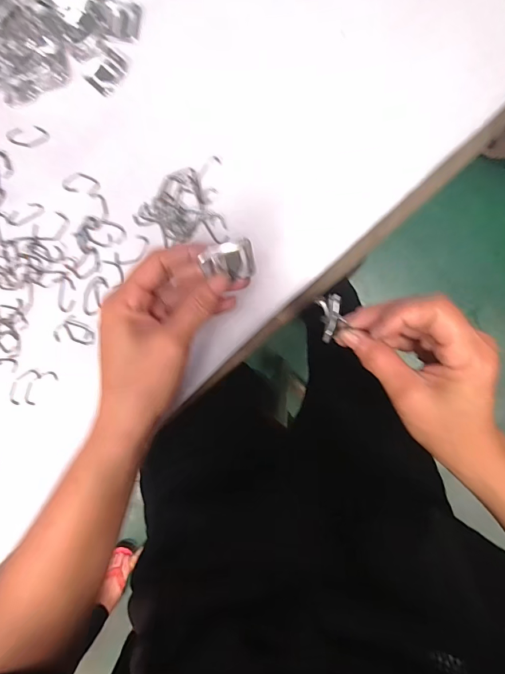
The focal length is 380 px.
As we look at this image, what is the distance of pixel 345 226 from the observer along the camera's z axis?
31.3 cm

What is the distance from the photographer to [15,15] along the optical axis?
313 millimetres

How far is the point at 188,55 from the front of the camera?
1.028 ft

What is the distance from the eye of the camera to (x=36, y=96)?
0.331 meters

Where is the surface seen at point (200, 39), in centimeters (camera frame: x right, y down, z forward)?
(-4.4, -25.1, 31.1)

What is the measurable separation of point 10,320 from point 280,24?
0.350m

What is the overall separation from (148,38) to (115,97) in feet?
0.186

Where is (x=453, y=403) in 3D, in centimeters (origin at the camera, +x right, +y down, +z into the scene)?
(11.5, 3.8, 21.9)

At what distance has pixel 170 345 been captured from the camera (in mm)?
222

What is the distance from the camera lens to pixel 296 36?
0.305m

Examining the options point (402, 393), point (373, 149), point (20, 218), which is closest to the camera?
point (402, 393)

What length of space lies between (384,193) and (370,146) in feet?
0.134

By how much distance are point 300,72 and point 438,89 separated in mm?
109

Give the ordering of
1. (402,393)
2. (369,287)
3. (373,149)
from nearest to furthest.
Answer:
(402,393) < (373,149) < (369,287)

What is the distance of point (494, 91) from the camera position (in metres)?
0.285

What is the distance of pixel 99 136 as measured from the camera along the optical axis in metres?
0.327

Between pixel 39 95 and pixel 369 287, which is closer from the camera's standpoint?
pixel 39 95

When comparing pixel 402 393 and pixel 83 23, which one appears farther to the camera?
pixel 83 23

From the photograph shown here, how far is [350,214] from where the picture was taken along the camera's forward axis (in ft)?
1.025

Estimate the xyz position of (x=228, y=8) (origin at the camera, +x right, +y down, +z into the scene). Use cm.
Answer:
(-2.0, -27.4, 30.7)

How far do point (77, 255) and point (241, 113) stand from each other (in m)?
0.190

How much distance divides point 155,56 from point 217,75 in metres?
0.059
